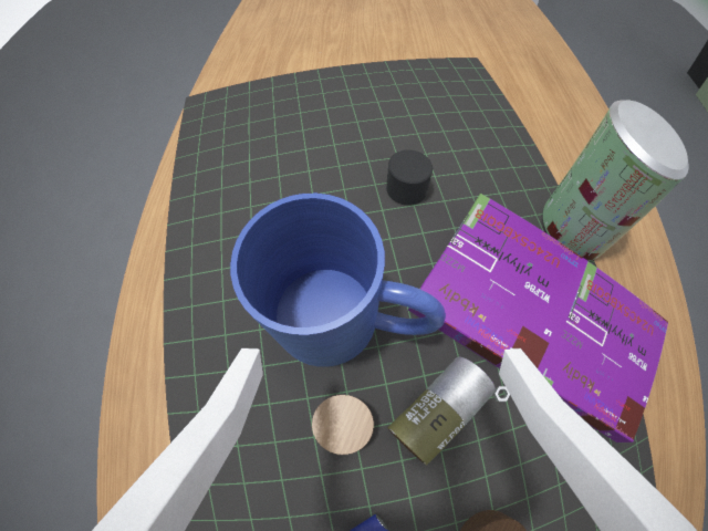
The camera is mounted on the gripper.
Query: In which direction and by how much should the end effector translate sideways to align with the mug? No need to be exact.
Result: It comes to 3 centimeters to the left.
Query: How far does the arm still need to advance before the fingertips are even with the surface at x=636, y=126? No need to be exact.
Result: 8 centimeters forward.
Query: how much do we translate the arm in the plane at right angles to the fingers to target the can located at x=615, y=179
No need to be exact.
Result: About 15 centimeters to the right and 6 centimeters up.
